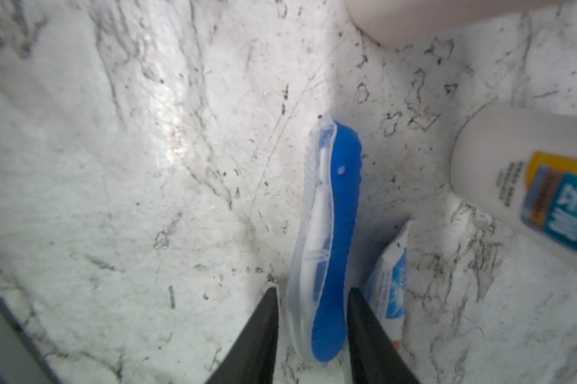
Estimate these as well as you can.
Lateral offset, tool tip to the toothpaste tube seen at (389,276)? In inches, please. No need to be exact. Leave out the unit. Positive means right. 1
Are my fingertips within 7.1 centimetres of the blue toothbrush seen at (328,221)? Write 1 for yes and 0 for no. 1
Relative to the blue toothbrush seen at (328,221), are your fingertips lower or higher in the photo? lower
